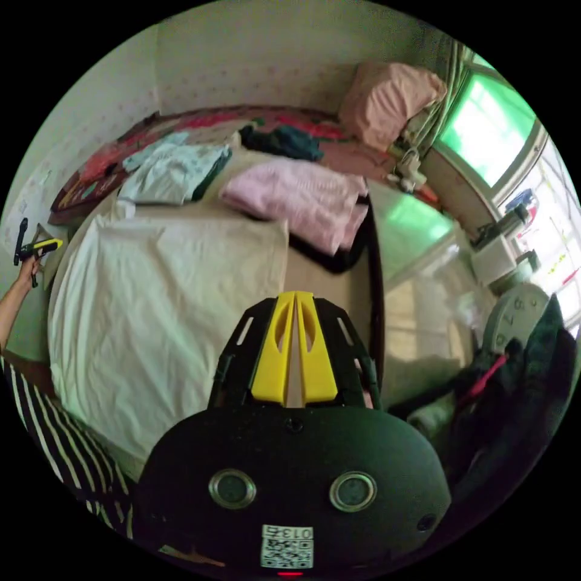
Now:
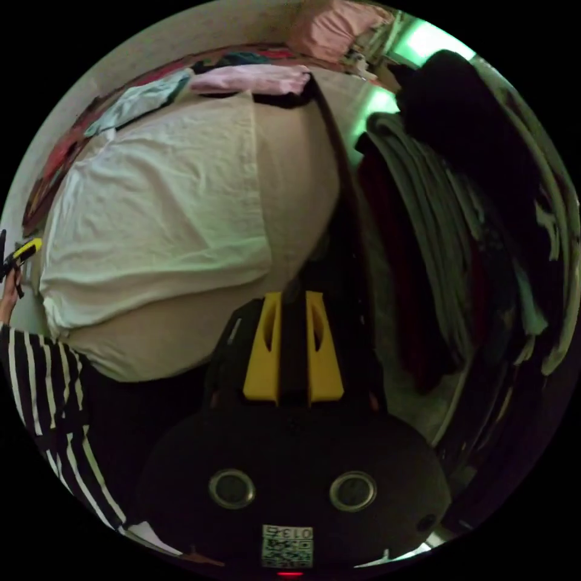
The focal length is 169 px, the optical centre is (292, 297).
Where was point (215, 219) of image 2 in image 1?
hidden
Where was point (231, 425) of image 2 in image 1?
on the gripper
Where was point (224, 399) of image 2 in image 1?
on the gripper
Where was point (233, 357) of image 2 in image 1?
on the gripper
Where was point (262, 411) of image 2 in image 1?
on the gripper
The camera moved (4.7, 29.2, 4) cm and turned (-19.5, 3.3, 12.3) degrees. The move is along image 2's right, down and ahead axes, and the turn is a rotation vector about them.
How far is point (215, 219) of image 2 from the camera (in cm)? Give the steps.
In image 1: hidden, so can't triangulate
Depth ≈ 23.2 cm
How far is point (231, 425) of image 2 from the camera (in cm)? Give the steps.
In image 1: it moves with the camera, so can't triangulate
Depth ≈ 4.4 cm
